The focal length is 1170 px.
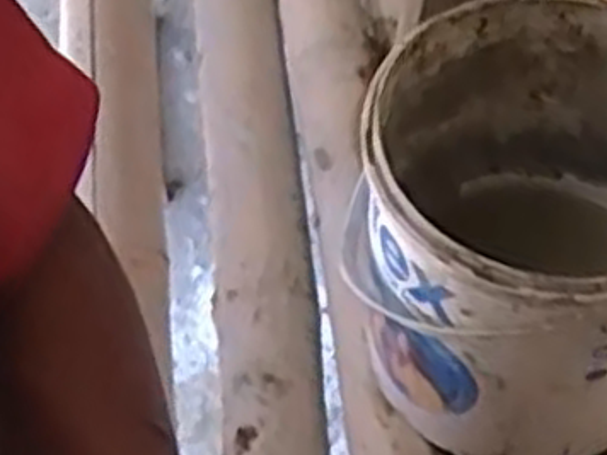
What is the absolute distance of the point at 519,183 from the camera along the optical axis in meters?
0.719

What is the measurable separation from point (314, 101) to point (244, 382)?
223mm

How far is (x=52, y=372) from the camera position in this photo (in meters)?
0.380

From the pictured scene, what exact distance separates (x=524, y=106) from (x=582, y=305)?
0.649ft

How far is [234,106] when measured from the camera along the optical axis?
0.866m

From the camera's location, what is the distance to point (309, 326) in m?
0.749

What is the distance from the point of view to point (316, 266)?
777 mm

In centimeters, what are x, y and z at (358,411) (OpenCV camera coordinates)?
(3.2, 10.6, 68.0)

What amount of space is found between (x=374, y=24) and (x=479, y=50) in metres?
0.259

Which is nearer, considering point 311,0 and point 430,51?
point 430,51

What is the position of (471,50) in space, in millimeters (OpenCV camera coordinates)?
(90, -95, 621)

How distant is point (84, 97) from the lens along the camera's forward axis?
1.320 feet

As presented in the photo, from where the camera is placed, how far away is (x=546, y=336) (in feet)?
1.704

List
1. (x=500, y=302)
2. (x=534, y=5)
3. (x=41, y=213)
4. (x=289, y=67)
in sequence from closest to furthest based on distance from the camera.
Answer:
(x=41, y=213) → (x=500, y=302) → (x=534, y=5) → (x=289, y=67)

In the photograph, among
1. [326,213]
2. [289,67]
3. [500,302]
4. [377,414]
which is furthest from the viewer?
[289,67]

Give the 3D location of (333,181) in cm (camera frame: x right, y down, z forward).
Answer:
(1.9, -3.0, 76.0)

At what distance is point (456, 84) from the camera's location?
0.638 m

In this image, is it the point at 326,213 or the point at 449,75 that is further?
the point at 326,213

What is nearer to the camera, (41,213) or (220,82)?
(41,213)

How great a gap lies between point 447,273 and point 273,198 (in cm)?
30.7

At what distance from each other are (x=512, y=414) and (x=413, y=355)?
60 mm

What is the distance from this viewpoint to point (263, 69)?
903 mm

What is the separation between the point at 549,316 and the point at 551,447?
149 mm
